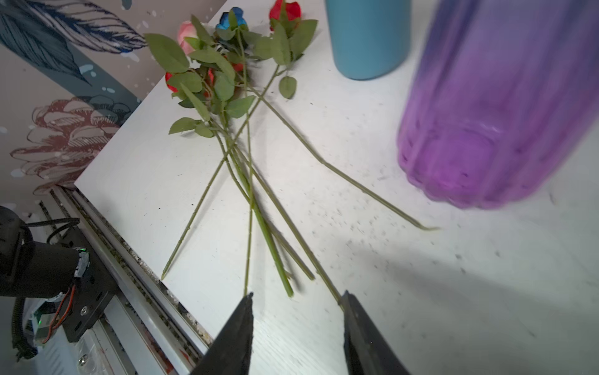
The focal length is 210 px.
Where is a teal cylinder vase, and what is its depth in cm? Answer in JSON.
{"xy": [369, 25], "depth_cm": 22.2}
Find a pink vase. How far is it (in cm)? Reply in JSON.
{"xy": [500, 113], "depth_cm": 10.4}
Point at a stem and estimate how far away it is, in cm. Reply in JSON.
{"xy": [325, 163], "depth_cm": 24.6}
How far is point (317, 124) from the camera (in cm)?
27.9
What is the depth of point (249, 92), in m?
0.371
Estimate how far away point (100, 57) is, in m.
0.502
